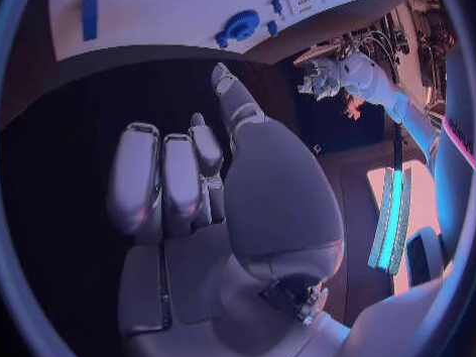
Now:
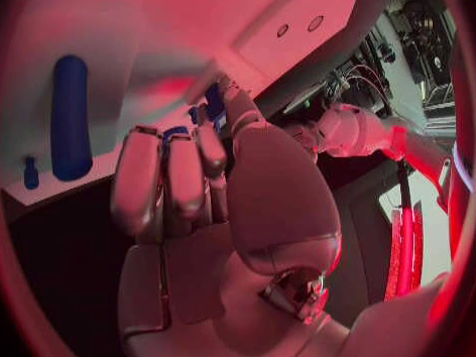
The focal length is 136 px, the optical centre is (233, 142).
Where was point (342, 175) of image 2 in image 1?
[338, 141]
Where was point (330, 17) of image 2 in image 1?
out of view
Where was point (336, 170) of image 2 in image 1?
[333, 134]
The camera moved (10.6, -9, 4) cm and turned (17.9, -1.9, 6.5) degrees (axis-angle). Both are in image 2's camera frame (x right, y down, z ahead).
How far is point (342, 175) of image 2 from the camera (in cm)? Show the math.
Match in image 1: (338, 141)
Lens distortion: too large to triangulate
Depth ~ 202.5 cm
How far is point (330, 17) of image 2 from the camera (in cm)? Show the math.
Match in image 1: out of view, so can't triangulate
Depth ~ 11.2 cm
